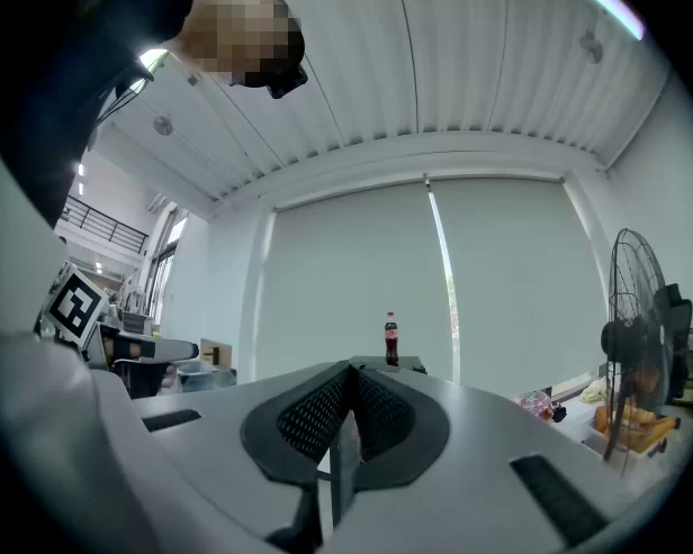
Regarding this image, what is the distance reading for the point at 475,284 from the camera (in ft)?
3.393

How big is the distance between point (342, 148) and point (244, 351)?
83.64 inches

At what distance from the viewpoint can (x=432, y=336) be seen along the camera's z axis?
1043mm

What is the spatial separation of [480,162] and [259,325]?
8.471 ft

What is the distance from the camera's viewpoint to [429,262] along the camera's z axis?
1.188m

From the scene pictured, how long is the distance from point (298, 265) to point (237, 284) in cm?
62.9

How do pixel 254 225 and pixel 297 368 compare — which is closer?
pixel 297 368

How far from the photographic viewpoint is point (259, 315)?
153.4cm

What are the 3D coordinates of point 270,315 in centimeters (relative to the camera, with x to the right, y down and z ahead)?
(-70.8, 35.5, 149.4)

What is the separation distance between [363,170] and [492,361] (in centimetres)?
186.1

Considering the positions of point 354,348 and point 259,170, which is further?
point 259,170

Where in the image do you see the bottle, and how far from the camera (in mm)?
(390, 338), 722 mm

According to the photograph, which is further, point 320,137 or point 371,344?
point 320,137

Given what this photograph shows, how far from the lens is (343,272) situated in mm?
1380

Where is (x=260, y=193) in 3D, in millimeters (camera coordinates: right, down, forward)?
(-1009, -974, 1762)

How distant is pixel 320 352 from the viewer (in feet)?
4.117

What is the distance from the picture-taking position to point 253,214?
5.650ft

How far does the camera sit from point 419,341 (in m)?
1.064
